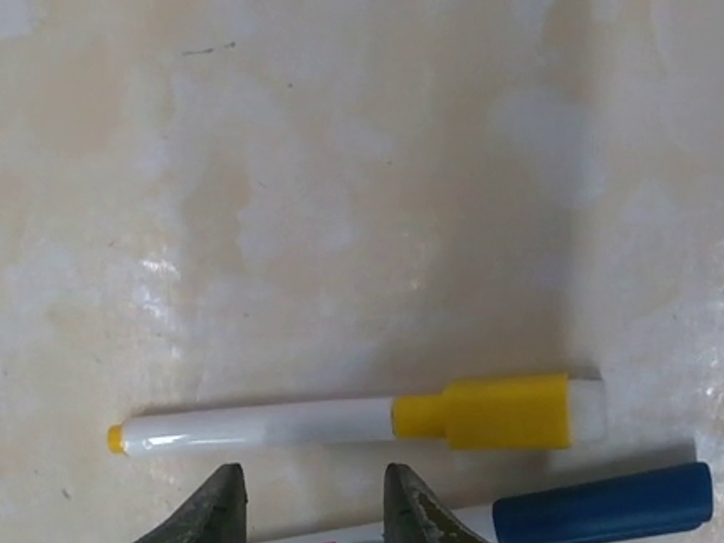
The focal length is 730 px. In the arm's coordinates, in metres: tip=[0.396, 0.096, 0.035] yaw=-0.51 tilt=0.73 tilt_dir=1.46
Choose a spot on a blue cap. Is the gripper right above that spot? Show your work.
Blue cap: at (652, 503)
Spot straight below the gripper: (342, 450)
Gap right in the picture ≈ 0.065 m
Gap up in the picture ≈ -0.001 m
Picture right, in the arm's axes = (cos(yaw), sin(yaw)) = (cos(-0.51), sin(-0.51)) = (0.873, -0.488)
Picture up, in the arm's axes = (-sin(yaw), cos(yaw)) = (0.488, 0.873)
Move = gap right × picture right + gap up × picture up = 0.065 × (0.873, -0.488) + (-0.001) × (0.488, 0.873) = (0.056, -0.033) m
New position = tip + move = (0.396, 0.096) + (0.056, -0.033) = (0.452, 0.063) m
Length of the move = √(0.056² + (-0.033)²) = 0.065 m
Lined up (within 0.02 m)? 0.065 ≥ 0.02, so no
